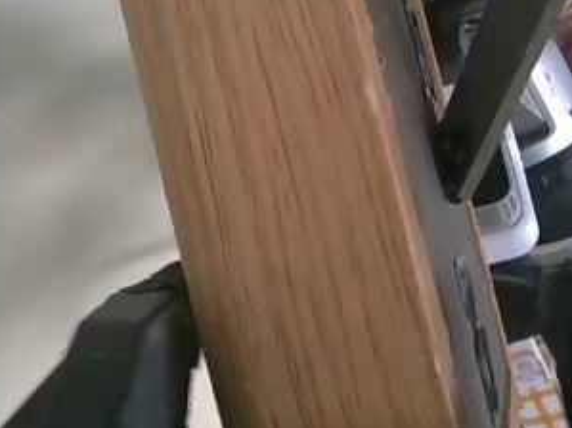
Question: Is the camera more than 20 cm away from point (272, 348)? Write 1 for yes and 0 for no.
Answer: 0

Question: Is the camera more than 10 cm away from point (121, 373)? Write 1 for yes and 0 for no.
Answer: 0

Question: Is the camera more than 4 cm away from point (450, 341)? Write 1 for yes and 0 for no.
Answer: 1

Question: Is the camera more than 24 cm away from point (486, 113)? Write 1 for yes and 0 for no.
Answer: 0

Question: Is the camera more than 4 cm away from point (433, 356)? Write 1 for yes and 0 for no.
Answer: 1

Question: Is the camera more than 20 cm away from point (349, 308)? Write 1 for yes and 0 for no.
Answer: 0

